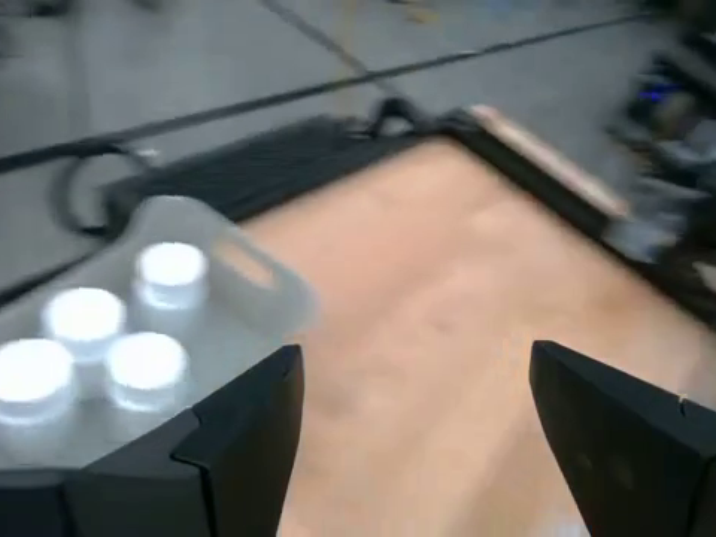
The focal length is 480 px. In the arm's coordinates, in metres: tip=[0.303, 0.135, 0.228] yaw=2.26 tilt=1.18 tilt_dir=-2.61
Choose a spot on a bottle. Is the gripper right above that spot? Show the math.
Bottle: pixel (85, 313)
Going straight down, the gripper lands: below the picture
Error right in the picture ~ -0.116 m
Error up in the picture ~ 0.105 m
Picture right, in the arm's axes = (cos(yaw), sin(yaw)) = (cos(2.26), sin(2.26)) = (-0.636, 0.772)
Picture up, in the arm's axes = (-sin(yaw), cos(yaw)) = (-0.772, -0.636)
Move = error right * picture right + error up * picture up = -0.116 * (-0.636, 0.772) + 0.105 * (-0.772, -0.636) = (-0.007, -0.156) m
Goal = tip + move = (0.303, 0.135) + (-0.007, -0.156) = (0.296, -0.021) m
Length of the move = sqrt((-0.007)**2 + (-0.156)**2) = 0.156 m
Lined up (within 0.02 m)? 0.156 >= 0.02, so no
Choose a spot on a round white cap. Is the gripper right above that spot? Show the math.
Round white cap: pixel (172, 261)
Going straight down, the gripper lands: below the picture
Error right in the picture ~ -0.086 m
Error up in the picture ~ 0.157 m
Picture right, in the arm's axes = (cos(yaw), sin(yaw)) = (cos(2.26), sin(2.26)) = (-0.636, 0.772)
Picture up, in the arm's axes = (-sin(yaw), cos(yaw)) = (-0.772, -0.636)
Move = error right * picture right + error up * picture up = -0.086 * (-0.636, 0.772) + 0.157 * (-0.772, -0.636) = (-0.067, -0.166) m
Goal = tip + move = (0.303, 0.135) + (-0.067, -0.166) = (0.236, -0.031) m
Length of the move = sqrt((-0.067)**2 + (-0.166)**2) = 0.179 m
Lined up (within 0.02 m)? 0.179 >= 0.02, so no
